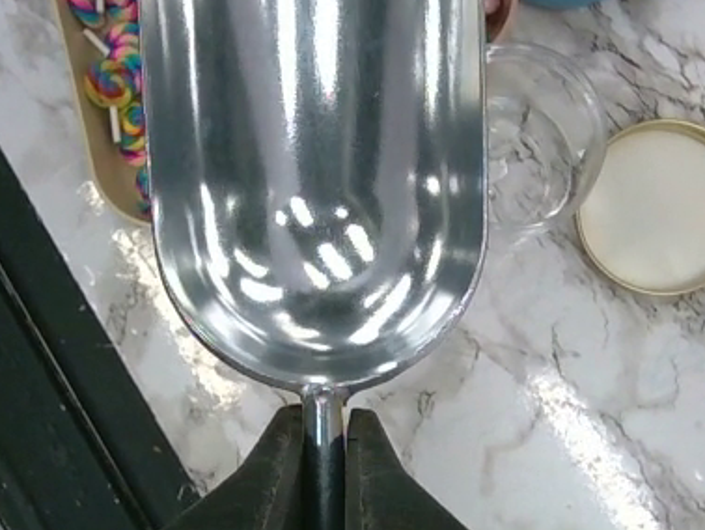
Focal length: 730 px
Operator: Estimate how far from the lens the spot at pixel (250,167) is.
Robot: 0.123 meters
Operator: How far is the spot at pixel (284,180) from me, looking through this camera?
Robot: 0.123 meters
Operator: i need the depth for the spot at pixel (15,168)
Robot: 0.399 meters
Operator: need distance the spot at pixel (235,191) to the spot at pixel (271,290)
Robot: 0.017 meters
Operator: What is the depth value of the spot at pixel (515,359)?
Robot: 0.363 meters
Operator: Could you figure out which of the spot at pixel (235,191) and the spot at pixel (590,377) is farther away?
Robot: the spot at pixel (590,377)
